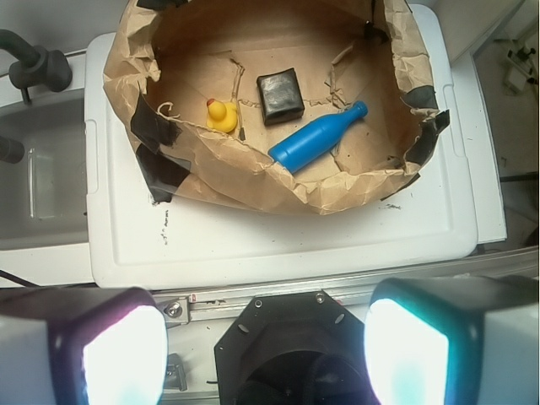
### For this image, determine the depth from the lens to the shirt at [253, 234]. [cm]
Shirt not found

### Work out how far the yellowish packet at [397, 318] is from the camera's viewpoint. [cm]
Can't see any yellowish packet

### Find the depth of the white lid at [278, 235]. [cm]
29.2 centimeters

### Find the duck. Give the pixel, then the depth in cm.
[221, 116], 28.0 centimeters

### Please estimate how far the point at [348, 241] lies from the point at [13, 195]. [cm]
39.7 centimeters

